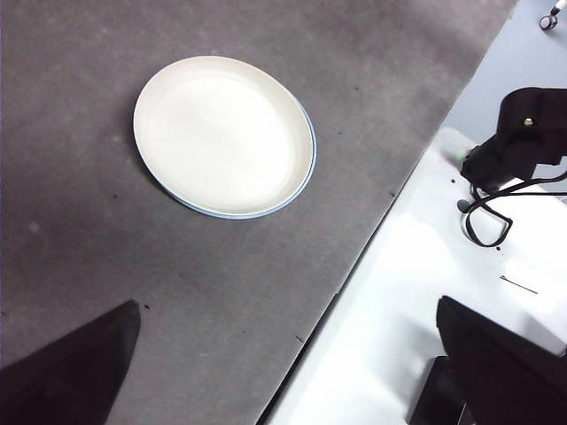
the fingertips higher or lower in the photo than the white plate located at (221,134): Lower.
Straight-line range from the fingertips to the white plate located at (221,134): 39cm.
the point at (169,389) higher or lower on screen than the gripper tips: Lower.
